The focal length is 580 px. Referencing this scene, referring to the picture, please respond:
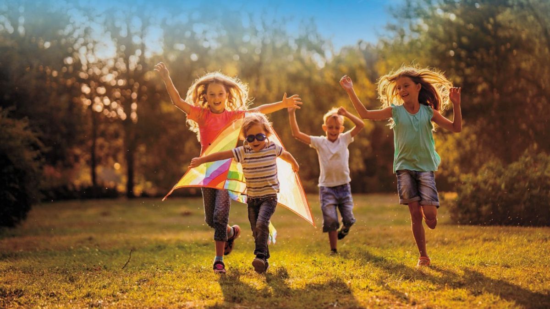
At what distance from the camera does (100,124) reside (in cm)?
2877

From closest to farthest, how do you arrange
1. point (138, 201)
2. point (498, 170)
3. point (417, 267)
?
point (417, 267) → point (498, 170) → point (138, 201)

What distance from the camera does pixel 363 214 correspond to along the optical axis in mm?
16031

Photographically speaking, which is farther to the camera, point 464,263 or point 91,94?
point 91,94

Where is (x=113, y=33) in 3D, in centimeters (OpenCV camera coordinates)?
(-806, -604, 2881)

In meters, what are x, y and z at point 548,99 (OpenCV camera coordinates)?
(7.52, -1.51, 15.89)

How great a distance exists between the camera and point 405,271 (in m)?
6.04

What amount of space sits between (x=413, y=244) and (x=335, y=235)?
54.1 inches

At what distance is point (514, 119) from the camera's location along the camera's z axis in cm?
1670

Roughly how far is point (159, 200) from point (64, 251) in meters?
16.7

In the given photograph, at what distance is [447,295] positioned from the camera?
4906 millimetres

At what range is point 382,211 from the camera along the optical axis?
16.6m

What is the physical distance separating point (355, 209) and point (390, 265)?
11.2 m

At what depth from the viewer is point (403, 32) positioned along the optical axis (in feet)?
86.1

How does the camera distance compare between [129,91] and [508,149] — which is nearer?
[508,149]

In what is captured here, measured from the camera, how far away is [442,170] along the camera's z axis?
17000 mm

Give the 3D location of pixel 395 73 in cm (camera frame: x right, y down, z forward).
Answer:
(144, -96, 688)

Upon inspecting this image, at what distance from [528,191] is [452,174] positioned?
7.01 meters

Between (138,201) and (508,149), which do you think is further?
(138,201)

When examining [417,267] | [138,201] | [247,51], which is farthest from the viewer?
[247,51]

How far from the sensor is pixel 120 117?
2861cm

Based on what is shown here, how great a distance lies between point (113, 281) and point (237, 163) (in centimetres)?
207

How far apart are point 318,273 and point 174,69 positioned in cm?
2391
